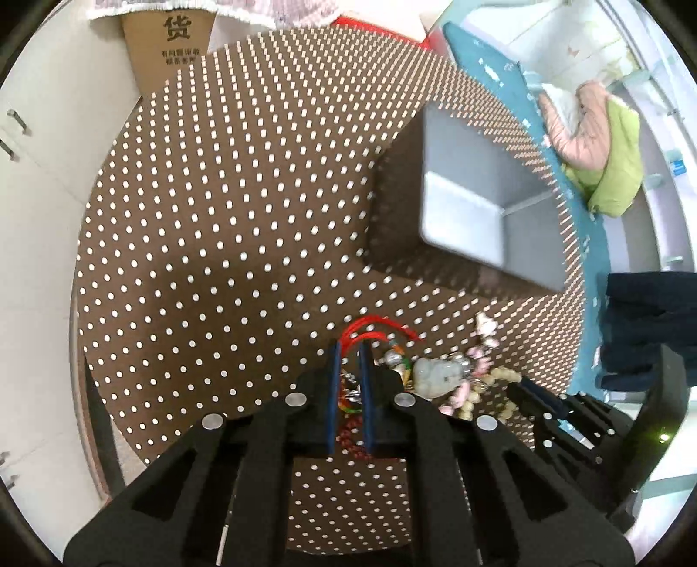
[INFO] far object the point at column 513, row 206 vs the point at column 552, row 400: the point at column 513, row 206
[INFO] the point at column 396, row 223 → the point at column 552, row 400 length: 19.4 centimeters
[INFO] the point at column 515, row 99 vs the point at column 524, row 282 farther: the point at column 515, row 99
